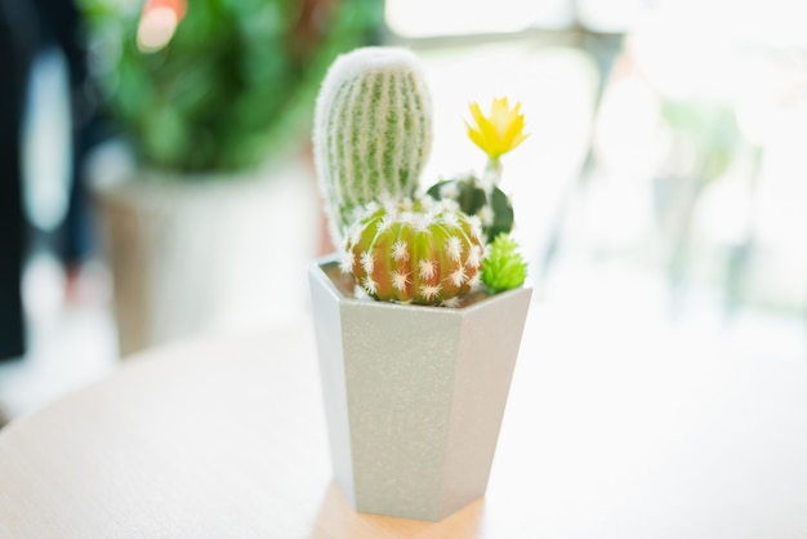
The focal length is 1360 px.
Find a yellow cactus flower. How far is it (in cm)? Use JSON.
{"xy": [496, 128], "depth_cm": 51.6}
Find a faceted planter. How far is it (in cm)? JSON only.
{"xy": [413, 393], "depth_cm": 49.8}
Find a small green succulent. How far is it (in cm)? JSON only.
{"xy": [504, 266], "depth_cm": 50.5}
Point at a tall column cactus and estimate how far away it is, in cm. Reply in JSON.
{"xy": [370, 132], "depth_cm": 51.5}
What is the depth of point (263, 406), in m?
0.597
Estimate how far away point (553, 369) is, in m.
0.644
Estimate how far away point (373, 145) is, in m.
0.519
